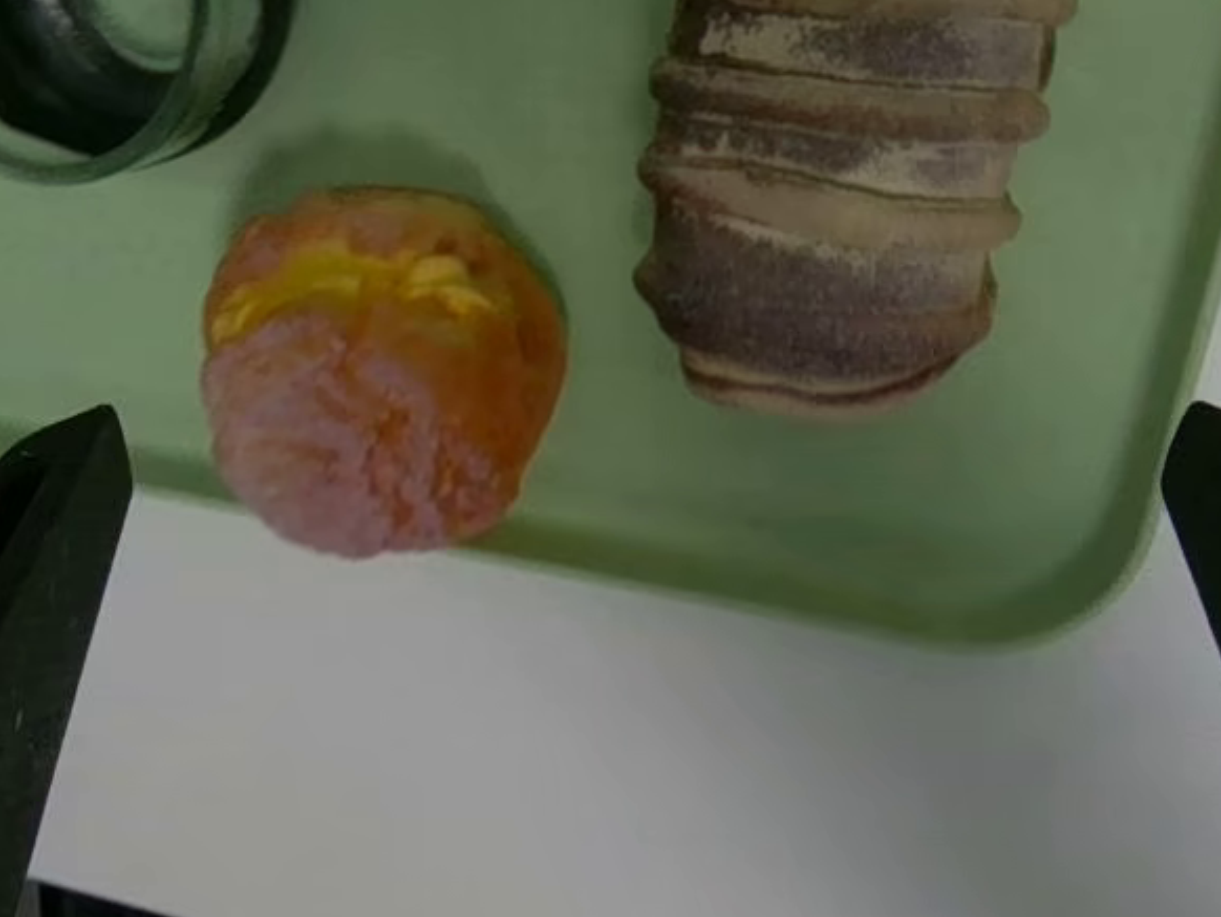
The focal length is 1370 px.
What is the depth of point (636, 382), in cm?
30.0
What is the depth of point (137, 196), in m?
0.317
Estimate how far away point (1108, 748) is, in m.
0.301
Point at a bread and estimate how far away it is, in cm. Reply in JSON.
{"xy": [854, 66], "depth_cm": 21.9}
